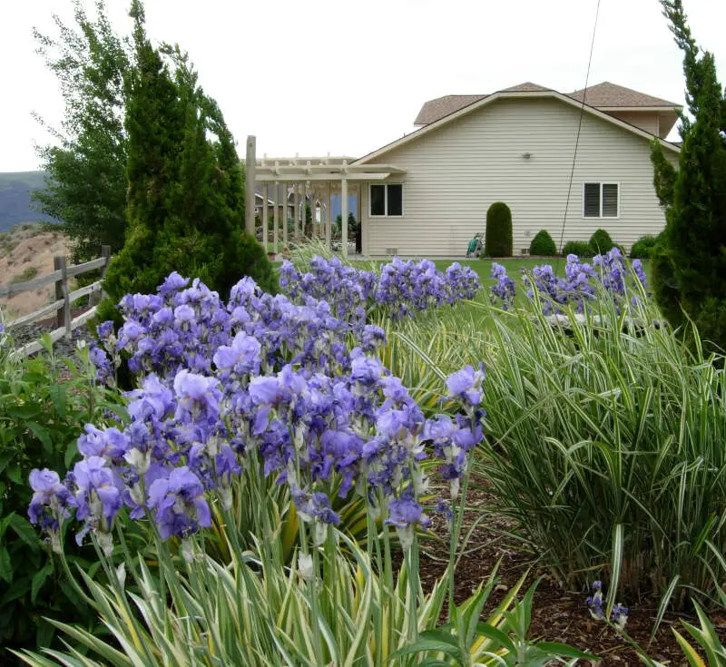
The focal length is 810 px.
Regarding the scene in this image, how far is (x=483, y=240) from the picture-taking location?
24.9 metres

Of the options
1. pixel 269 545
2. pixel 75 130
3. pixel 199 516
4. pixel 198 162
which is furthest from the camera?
pixel 75 130

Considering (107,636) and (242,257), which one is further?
(242,257)

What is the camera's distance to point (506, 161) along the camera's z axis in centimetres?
2492

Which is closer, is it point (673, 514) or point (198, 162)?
point (673, 514)

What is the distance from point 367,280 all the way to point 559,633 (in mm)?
3396

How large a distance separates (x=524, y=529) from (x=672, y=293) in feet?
7.30

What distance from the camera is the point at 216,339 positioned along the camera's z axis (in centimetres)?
343

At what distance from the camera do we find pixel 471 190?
2517cm

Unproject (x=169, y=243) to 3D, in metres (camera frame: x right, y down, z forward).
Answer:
(-1.58, -0.73, 6.60)

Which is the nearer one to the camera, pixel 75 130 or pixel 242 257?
pixel 242 257

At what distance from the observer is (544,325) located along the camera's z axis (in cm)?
356

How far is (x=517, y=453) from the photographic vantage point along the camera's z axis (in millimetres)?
3102

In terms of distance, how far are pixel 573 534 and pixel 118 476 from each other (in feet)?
6.43

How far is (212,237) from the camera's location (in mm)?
6715

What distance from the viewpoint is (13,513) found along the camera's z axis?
8.27ft

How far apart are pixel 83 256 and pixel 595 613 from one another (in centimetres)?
2024

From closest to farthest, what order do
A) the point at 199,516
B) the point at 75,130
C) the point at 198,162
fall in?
the point at 199,516 < the point at 198,162 < the point at 75,130

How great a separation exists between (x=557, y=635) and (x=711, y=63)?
3411 mm

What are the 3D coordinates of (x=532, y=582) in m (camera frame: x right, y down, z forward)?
(0.66, 0.98, 3.18)

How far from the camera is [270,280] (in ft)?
23.1

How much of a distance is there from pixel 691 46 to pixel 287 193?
2164 cm

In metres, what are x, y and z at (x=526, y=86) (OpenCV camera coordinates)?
(5.52, -8.31, 27.25)
